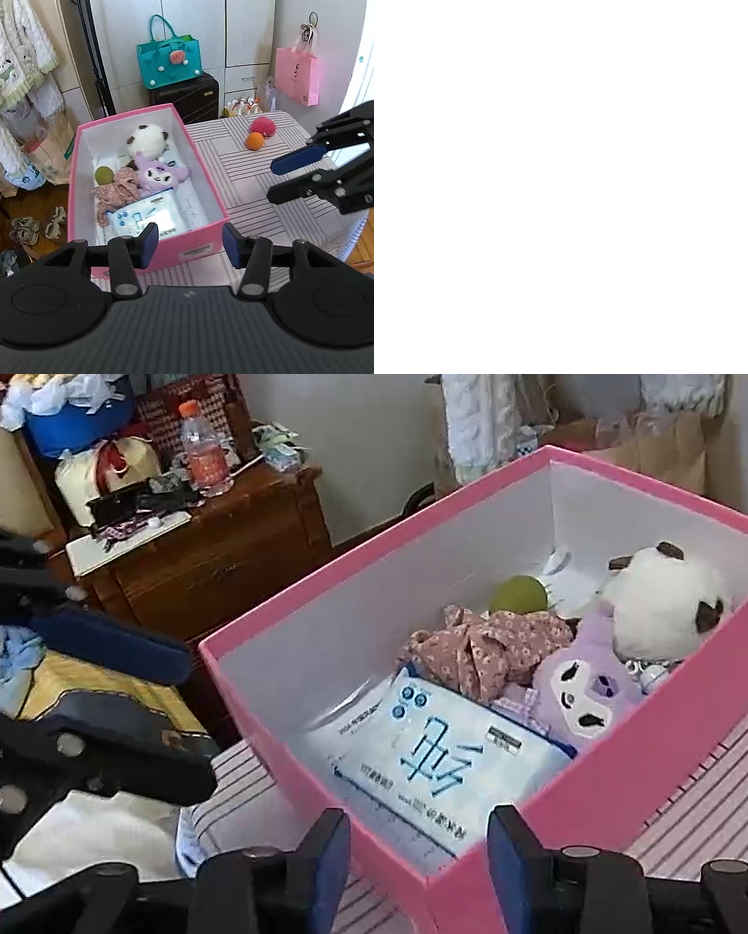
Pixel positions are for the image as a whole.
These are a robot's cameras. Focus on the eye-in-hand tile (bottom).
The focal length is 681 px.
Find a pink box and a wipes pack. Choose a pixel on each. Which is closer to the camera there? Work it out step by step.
Pink box: at (607, 771), depth ≈ 28.4 cm
Wipes pack: at (433, 762), depth ≈ 38.4 cm
Compare the depths: 28.4 < 38.4
Closer to the camera: pink box
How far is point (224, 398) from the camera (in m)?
1.11
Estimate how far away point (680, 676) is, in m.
0.29
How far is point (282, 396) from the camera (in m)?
1.43
